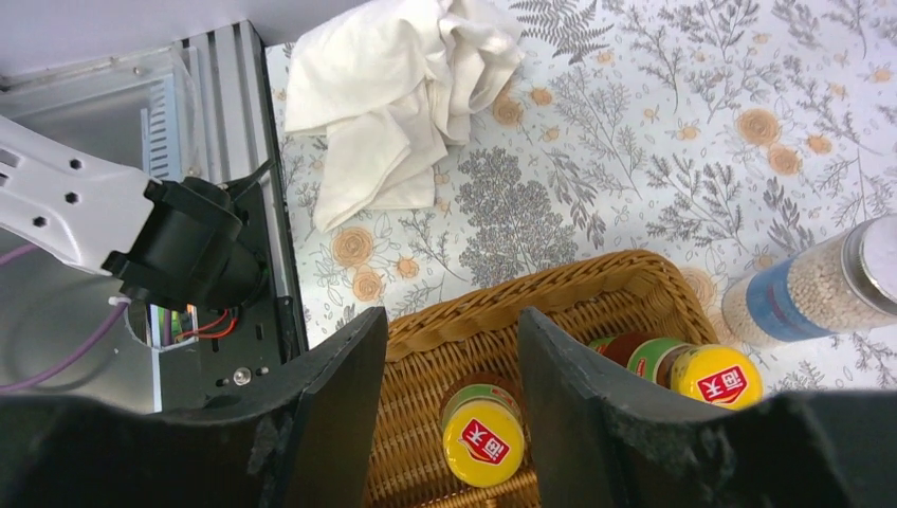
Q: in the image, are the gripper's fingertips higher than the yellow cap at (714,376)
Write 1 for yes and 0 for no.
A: 1.
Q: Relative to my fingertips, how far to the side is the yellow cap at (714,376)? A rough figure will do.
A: 11cm to the right.
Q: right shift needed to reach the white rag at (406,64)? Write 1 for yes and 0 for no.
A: 0
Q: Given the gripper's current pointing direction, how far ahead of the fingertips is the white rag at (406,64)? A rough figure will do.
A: 29cm.
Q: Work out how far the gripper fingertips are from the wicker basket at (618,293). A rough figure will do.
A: 27cm.
